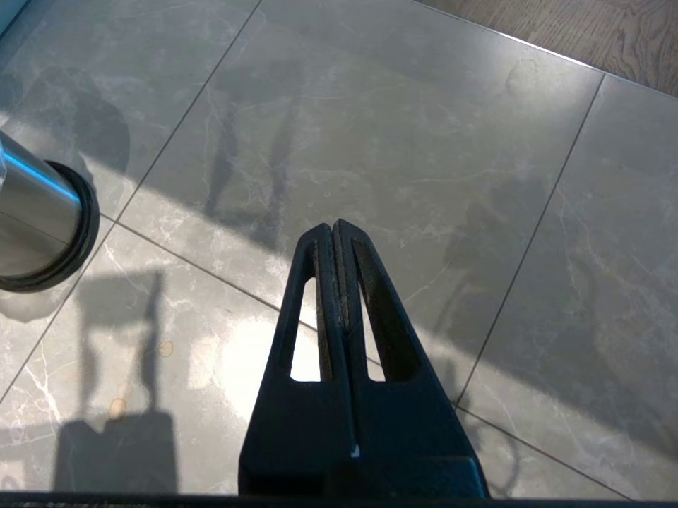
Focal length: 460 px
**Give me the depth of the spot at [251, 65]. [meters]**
It's about 0.788 m away.

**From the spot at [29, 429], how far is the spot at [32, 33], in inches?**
Estimated: 28.1 in.

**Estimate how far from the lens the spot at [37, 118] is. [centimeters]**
It's 75.9 cm away.

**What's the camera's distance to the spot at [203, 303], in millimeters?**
Depth: 684 mm.

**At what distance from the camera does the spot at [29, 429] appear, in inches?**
About 25.0 in from the camera.

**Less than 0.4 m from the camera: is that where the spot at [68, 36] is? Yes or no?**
no

